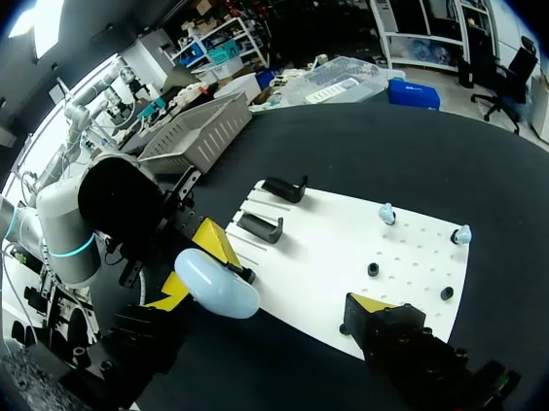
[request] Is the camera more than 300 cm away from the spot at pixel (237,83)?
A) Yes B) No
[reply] B
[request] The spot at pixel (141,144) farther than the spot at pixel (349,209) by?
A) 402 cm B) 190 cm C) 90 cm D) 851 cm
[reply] C
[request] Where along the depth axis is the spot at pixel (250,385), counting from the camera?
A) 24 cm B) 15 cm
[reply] B
